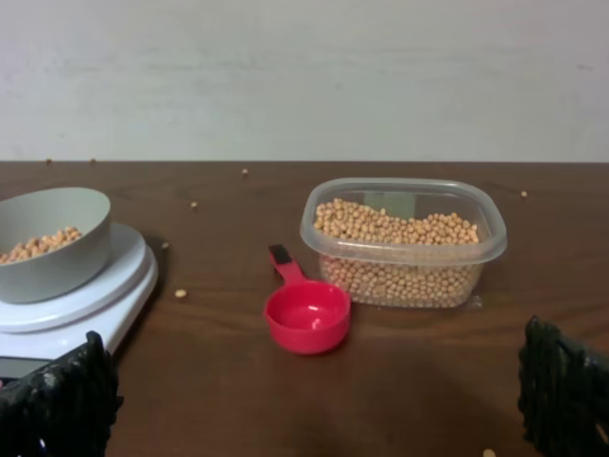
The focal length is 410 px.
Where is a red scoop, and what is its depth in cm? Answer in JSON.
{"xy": [306, 312], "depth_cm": 33.4}
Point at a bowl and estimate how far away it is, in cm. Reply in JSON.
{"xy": [33, 215], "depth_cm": 37.1}
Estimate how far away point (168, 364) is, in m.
0.306
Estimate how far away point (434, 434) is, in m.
0.251
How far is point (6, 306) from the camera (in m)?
0.308
